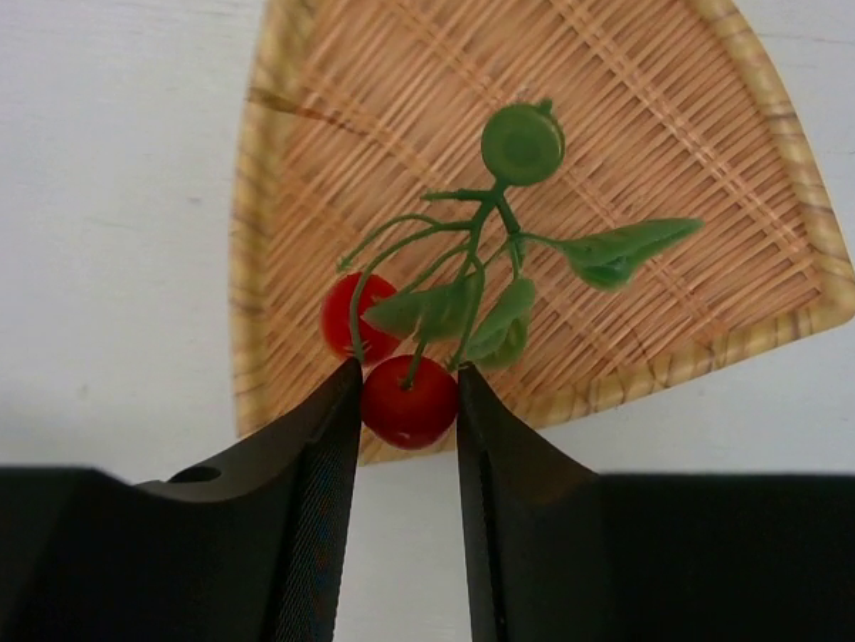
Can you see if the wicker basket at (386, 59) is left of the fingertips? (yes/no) Yes.
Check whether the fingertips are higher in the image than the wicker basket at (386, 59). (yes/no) No.
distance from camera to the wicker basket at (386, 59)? 19.8 cm.
